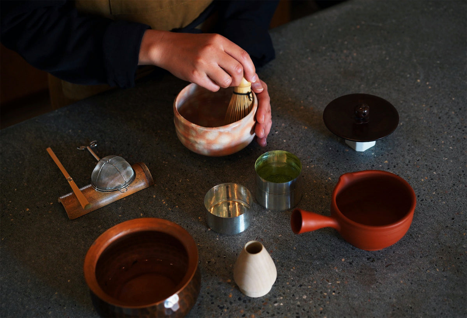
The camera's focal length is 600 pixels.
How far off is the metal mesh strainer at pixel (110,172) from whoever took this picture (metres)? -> I'd say 0.869 metres.
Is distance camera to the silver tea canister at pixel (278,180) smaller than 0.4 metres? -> No
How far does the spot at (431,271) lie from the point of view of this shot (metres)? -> Roughly 0.776 metres from the viewpoint.
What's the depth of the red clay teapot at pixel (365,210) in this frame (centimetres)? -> About 82.1 centimetres.
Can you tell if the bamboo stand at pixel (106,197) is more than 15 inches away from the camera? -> Yes
